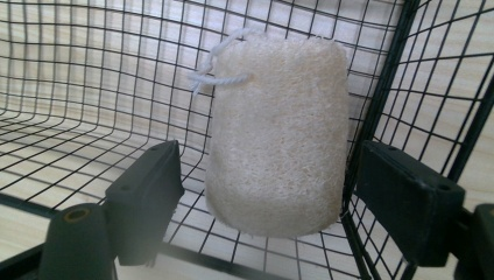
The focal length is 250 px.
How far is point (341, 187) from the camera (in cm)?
9.3
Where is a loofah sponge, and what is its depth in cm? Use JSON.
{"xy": [275, 172], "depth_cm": 9.8}
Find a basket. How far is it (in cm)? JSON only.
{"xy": [100, 57], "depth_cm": 17.0}
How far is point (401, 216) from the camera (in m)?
0.071
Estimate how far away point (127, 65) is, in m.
0.168
